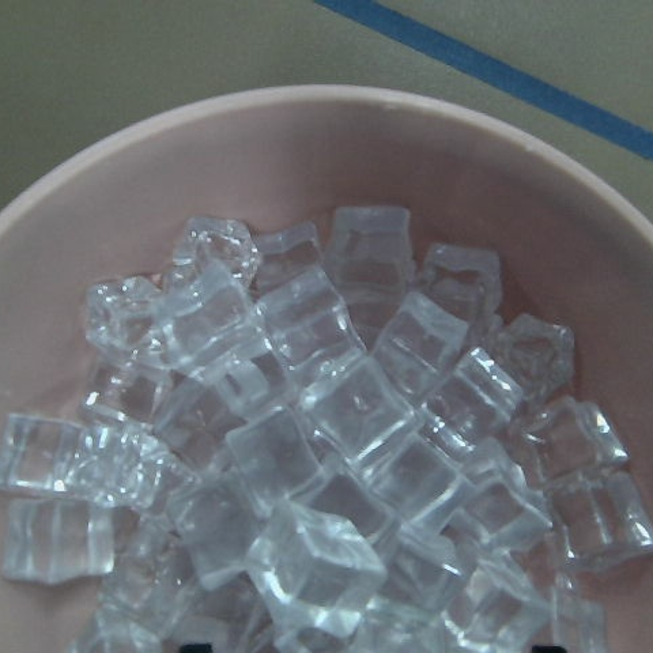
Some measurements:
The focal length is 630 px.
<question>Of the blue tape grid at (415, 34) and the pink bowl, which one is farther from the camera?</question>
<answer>blue tape grid</answer>
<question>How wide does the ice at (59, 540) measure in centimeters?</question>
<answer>2.9</answer>
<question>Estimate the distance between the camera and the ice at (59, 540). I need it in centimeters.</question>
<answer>17.7</answer>
